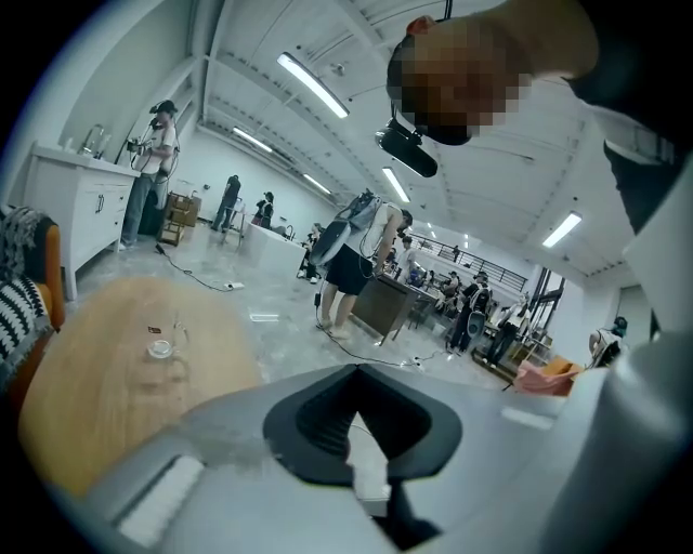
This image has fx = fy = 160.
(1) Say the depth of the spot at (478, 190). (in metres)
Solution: About 2.084 m
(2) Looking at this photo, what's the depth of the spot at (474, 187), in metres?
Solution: About 2.070 m
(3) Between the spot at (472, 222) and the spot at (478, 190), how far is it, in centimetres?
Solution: About 113.7 cm
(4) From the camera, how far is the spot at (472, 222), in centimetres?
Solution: About 303.0 cm
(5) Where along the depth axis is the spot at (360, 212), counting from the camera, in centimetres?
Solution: About 121.3 cm
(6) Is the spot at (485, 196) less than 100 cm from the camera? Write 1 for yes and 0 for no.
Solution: 0
